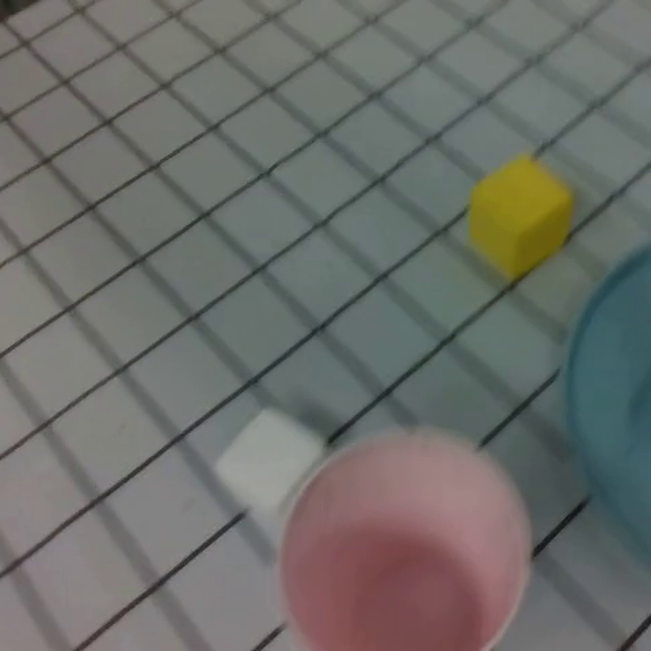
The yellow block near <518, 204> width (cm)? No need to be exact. 5 cm
